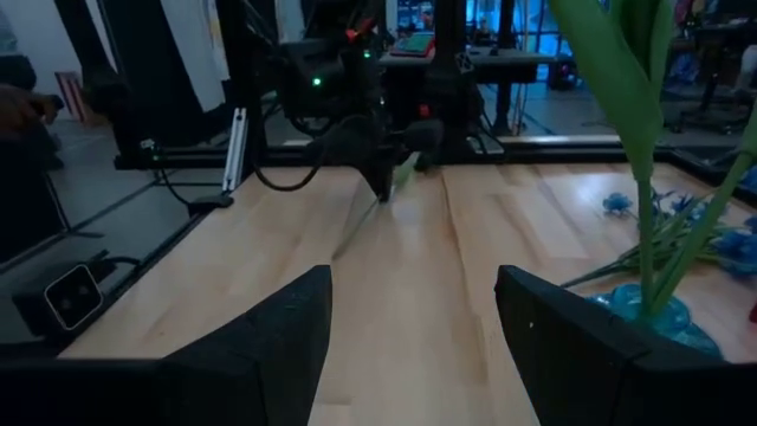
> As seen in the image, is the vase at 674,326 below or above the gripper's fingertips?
Below.
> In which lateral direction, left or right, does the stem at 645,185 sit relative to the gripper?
Right.
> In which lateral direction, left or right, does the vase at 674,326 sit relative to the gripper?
Right.
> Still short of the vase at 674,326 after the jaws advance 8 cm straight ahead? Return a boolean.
False
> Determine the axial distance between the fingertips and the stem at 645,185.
1.9 in.
